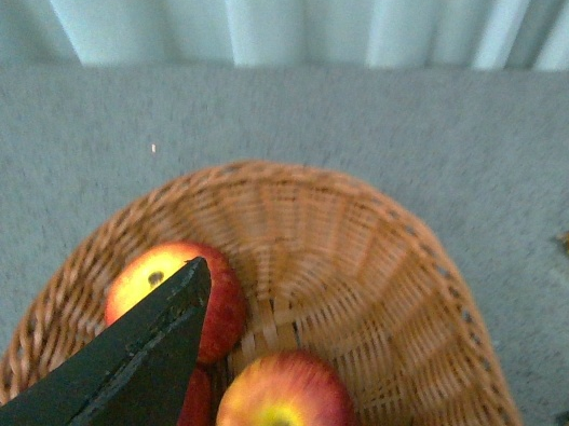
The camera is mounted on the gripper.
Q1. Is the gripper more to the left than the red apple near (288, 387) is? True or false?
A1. false

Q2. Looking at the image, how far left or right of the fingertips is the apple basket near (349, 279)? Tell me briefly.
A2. Approximately 6 millimetres left.

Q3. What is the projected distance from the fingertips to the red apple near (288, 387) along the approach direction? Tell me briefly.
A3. Approx. 39 millimetres.

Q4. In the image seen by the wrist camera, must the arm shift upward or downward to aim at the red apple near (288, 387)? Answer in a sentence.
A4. Move down in the image.

